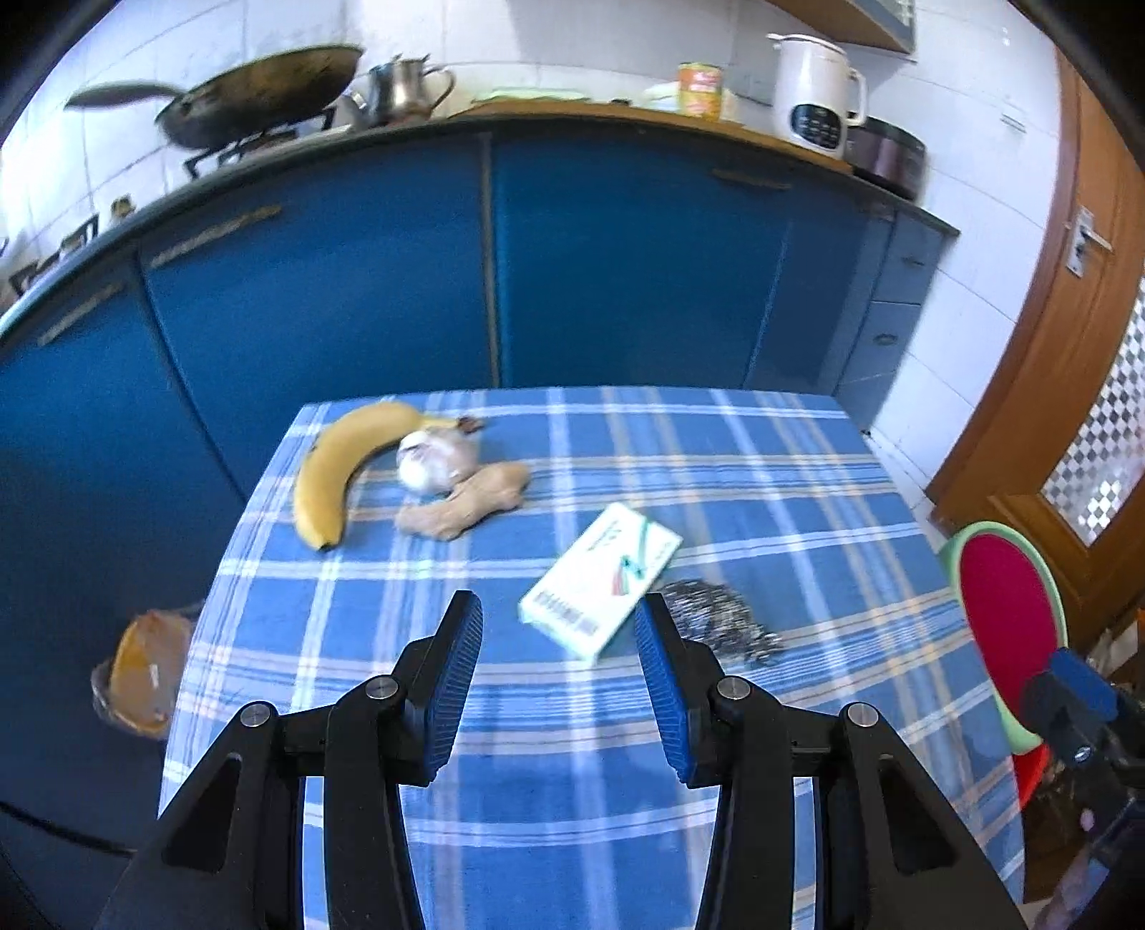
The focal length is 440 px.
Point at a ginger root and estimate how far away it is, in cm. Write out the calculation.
Position in the image: (494, 488)
Edges: (408, 532), (530, 473)
Apparent size = sqrt((530 - 408)^2 + (532 - 473)^2) = 136 px
True size: about 8.9 cm
Depth = focal length * true size / apparent size = 440 * 8.9 / 136 = 28.8 cm
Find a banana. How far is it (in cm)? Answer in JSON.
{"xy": [371, 428], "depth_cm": 31.3}
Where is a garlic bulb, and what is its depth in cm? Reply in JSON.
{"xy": [435, 456], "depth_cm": 28.4}
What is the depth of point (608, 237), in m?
0.466
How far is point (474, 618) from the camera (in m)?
0.106
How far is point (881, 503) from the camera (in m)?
0.304
